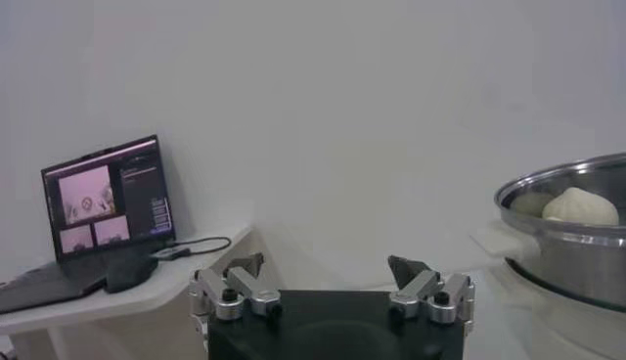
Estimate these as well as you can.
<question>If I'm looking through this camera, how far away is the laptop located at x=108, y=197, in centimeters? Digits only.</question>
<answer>81.5</answer>
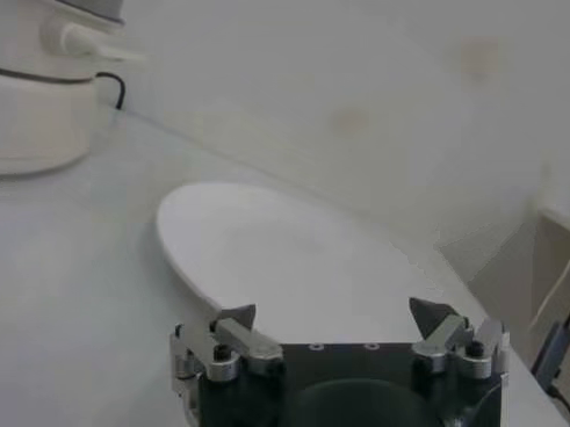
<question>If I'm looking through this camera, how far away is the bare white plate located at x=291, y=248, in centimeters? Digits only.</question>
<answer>43.3</answer>
